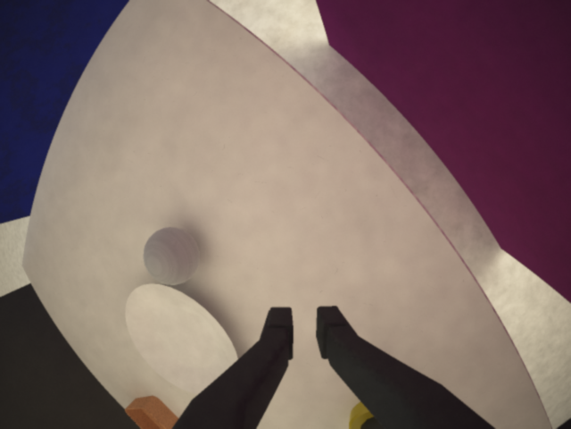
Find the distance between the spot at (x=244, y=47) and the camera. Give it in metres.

Close to 0.222 m.

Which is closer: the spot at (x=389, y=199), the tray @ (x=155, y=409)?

It looks like the spot at (x=389, y=199) is nearer.

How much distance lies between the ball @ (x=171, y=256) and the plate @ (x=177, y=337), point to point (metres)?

Around 0.150 m, point to point.

